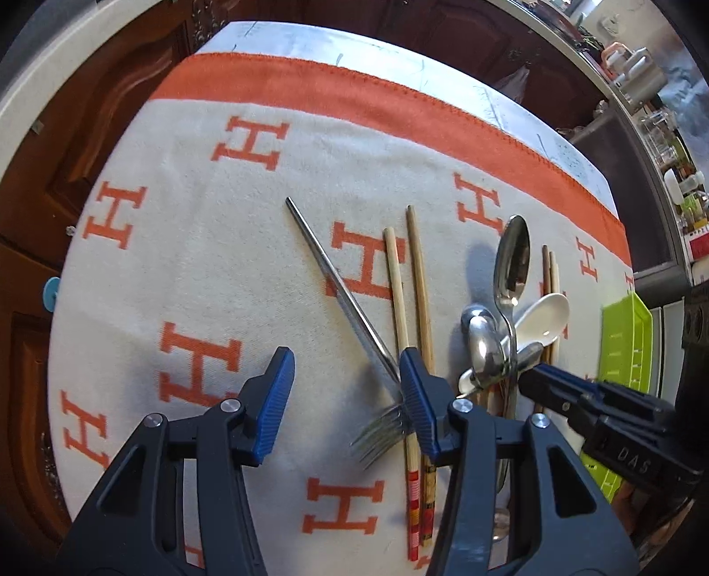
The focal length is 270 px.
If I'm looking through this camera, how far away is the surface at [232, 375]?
around 12.5 cm
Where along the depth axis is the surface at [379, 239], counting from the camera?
around 16.0 cm
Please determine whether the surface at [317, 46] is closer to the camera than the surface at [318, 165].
no
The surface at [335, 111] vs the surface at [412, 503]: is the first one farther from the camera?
yes
